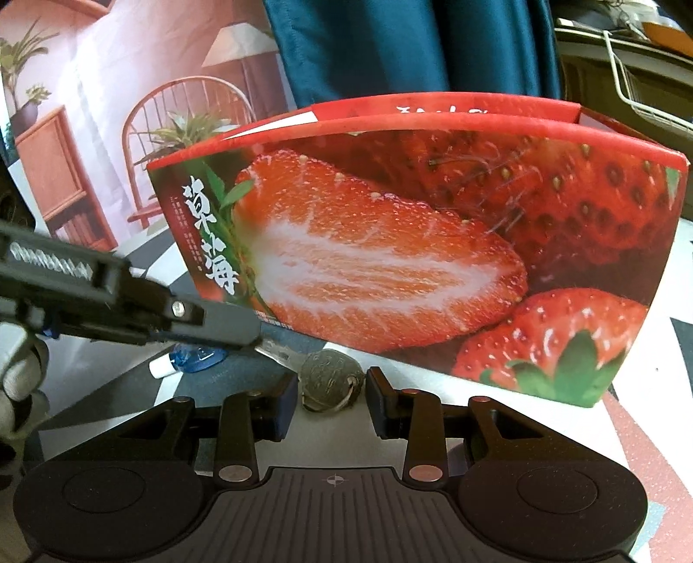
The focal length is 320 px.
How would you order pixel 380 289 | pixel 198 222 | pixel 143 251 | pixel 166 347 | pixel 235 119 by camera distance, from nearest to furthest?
pixel 380 289 < pixel 198 222 < pixel 166 347 < pixel 143 251 < pixel 235 119

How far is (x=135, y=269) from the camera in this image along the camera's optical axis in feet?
1.225

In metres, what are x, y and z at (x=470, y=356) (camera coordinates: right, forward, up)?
(0.067, 0.146, -0.026)

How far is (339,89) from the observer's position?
1.415 feet

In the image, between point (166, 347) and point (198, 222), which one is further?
point (166, 347)

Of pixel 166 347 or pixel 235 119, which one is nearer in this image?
pixel 166 347

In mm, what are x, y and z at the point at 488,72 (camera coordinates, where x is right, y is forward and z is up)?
(211, 315, 312)

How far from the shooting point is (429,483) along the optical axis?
0.173 feet

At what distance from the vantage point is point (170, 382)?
0.200m

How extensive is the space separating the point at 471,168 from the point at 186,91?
37.56 inches

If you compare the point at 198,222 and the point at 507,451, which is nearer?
the point at 507,451

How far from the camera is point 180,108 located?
730 millimetres

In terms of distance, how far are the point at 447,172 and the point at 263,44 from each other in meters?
0.987

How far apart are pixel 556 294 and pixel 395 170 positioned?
0.256ft

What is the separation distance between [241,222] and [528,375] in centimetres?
17.2

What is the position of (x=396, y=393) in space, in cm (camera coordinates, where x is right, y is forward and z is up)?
(2.1, 10.1, -2.9)

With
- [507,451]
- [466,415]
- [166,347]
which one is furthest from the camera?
[166,347]

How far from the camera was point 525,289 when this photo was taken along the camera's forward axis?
0.360 ft

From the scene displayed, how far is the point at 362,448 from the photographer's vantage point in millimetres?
142

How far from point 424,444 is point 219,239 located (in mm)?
176

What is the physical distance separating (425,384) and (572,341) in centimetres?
8.1

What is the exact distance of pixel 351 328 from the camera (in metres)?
0.181

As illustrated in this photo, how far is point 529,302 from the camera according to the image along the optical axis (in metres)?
0.112
